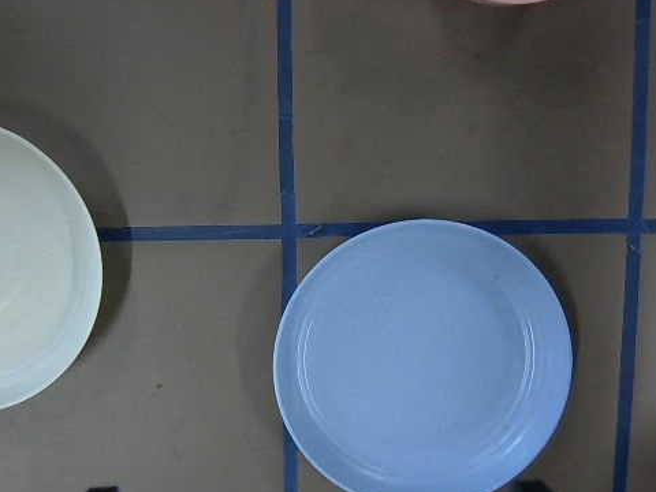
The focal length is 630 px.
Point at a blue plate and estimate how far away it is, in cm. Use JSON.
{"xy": [422, 350], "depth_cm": 44.9}
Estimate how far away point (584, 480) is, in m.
0.46
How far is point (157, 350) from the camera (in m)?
0.46
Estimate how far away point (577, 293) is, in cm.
44.6
